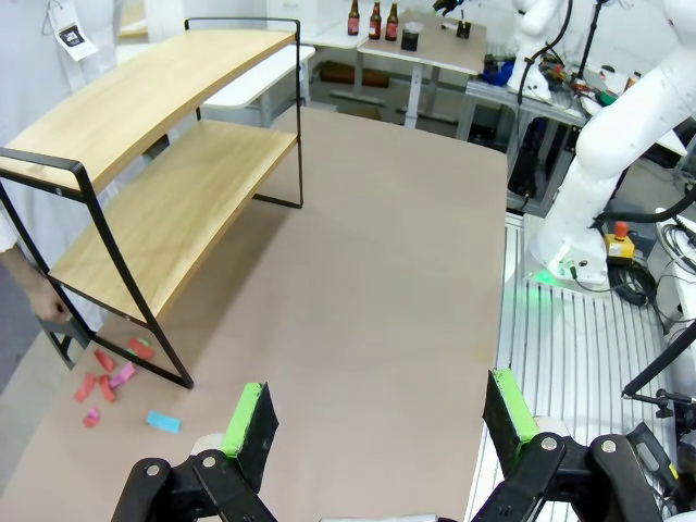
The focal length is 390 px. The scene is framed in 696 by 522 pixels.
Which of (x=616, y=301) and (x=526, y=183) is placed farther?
(x=526, y=183)

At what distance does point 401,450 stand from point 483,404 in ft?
0.447

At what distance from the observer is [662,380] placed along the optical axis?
0.673 meters

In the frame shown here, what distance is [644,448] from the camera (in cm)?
54.6

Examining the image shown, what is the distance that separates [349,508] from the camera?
413 mm

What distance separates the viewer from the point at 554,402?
0.653 m

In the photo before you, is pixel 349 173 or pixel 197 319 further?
pixel 349 173

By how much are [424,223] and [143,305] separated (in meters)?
0.540

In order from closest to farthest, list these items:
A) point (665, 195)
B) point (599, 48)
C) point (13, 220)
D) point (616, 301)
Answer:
point (13, 220) < point (616, 301) < point (665, 195) < point (599, 48)

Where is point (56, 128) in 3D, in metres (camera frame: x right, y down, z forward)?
(-0.310, -0.145, 0.312)

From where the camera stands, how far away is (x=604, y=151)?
24.76 inches

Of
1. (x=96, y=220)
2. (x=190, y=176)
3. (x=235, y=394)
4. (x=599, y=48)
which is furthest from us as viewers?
(x=599, y=48)

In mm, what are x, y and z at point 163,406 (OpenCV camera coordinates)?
(-258, 190, 478)

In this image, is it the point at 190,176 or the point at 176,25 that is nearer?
the point at 190,176

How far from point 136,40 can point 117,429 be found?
2.254 m

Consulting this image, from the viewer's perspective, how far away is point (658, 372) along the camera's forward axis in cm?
48.2

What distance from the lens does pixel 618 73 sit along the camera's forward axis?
2410 millimetres

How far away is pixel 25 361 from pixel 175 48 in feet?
5.618

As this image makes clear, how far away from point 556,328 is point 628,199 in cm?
181.0

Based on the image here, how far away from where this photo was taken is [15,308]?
1.496 metres

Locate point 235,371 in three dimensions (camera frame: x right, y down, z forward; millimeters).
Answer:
(-163, 145, 524)

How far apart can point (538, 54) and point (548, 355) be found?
1580 mm

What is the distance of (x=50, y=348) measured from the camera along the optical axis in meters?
1.407
